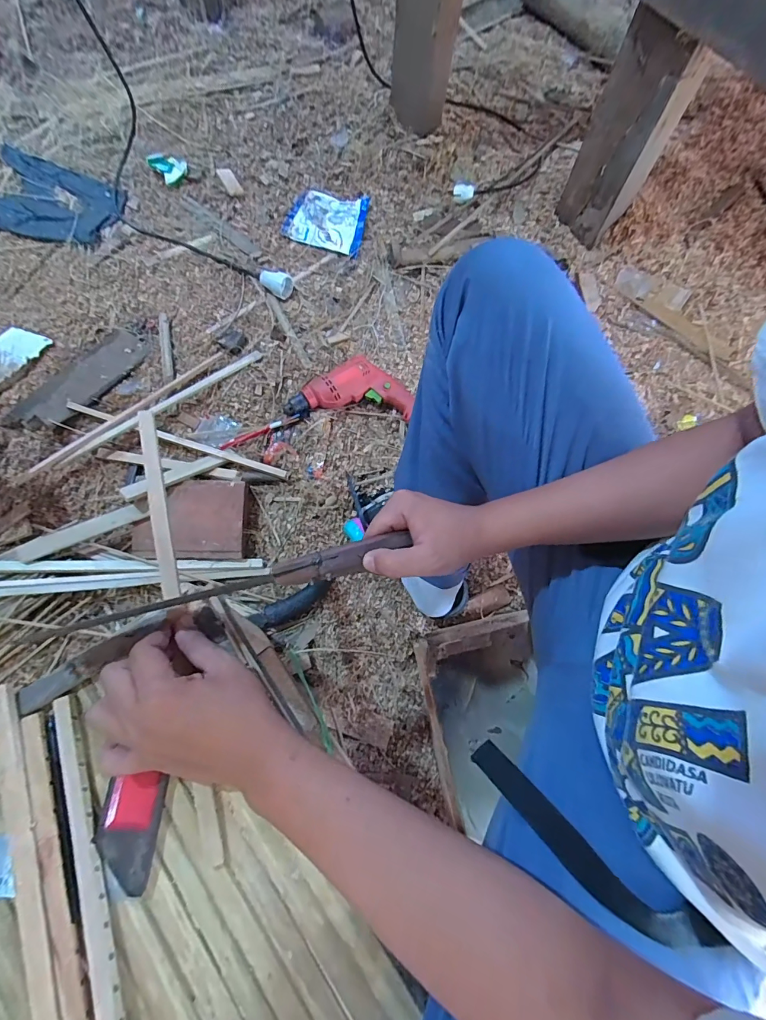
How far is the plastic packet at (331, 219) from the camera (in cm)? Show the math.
Endpoints: (288, 213), (363, 234)
True span ≈ 18.2 cm
Apparent span = √((363 − 288)² + (234 − 213)²) = 78 px
Focal length ≈ 410 px
Depth = focal length × true span ÷ apparent span = 410 × 18.2 ÷ 78 = 95.7 cm
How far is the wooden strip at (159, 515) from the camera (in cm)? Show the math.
Endpoints: (143, 412), (171, 597)
True span ≈ 17.7 cm
Apparent span = √((171 − 143)² + (597 − 412)²) = 187 px
Depth = focal length × true span ÷ apparent span = 410 × 17.7 ÷ 187 = 38.8 cm
